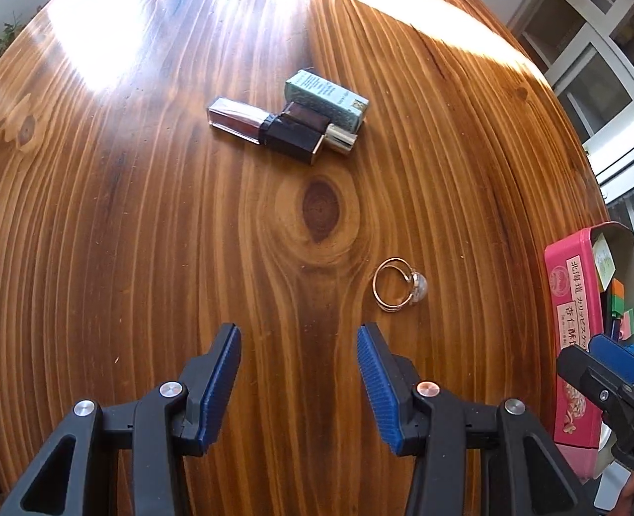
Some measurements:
spatial distance the small green box at (326, 95) to point (336, 481) - 10.9 inches
the wooden table at (127, 227) range from camera - 7.2 inches
the pearl at (397, 286) depth - 8.0 inches
